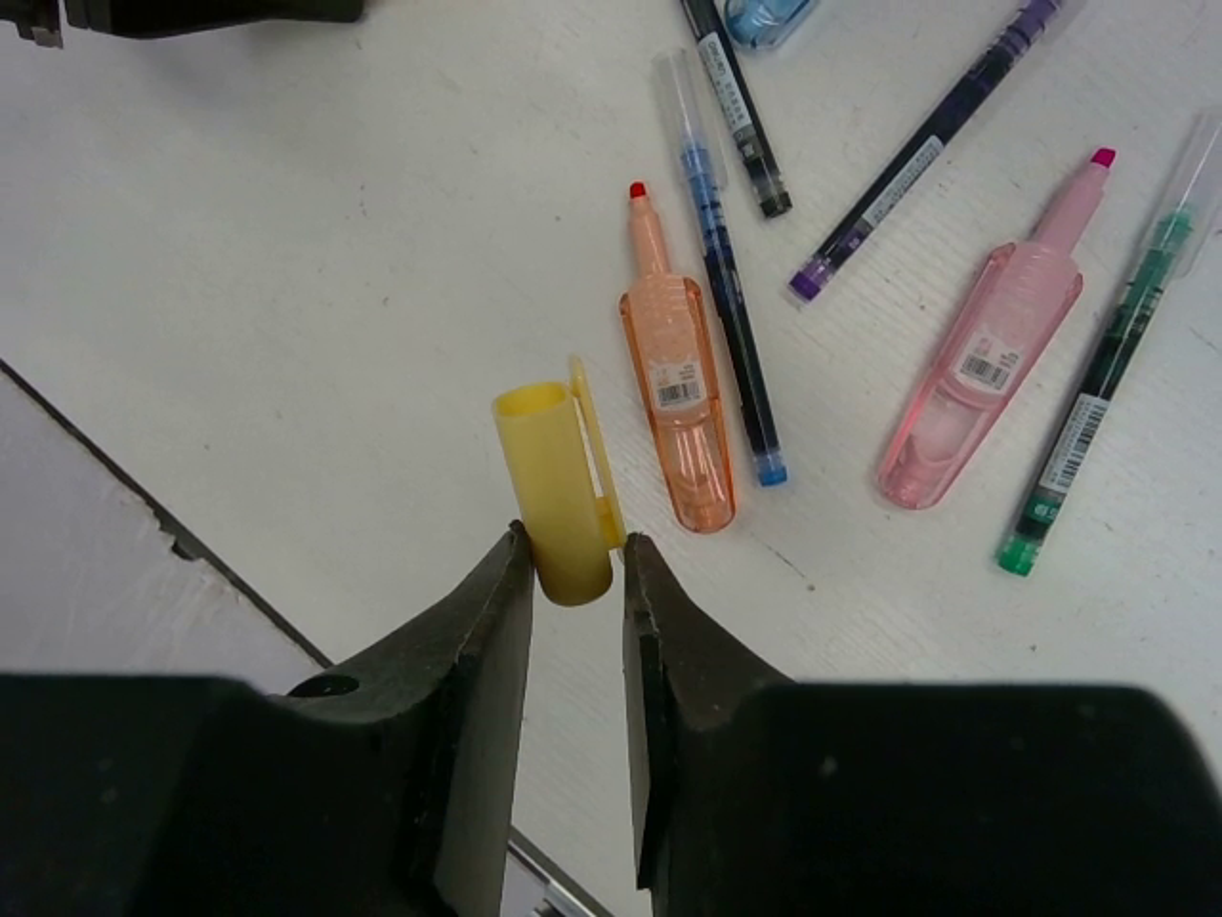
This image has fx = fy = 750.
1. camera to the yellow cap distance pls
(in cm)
13.6
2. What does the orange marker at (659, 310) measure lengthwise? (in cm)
11.6
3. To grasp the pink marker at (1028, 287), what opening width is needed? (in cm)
2.5
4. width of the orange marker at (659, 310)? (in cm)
2.6
